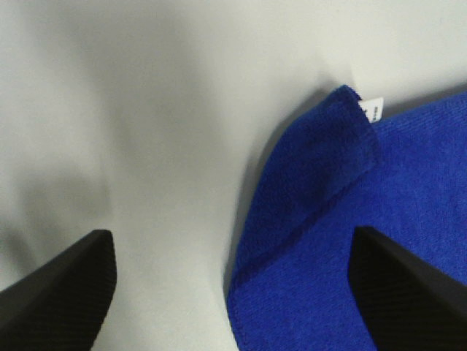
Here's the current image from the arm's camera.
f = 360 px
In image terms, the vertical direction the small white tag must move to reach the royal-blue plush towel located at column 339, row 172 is down.
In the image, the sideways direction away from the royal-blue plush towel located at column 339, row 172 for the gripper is left.
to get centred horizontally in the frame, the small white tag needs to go left.
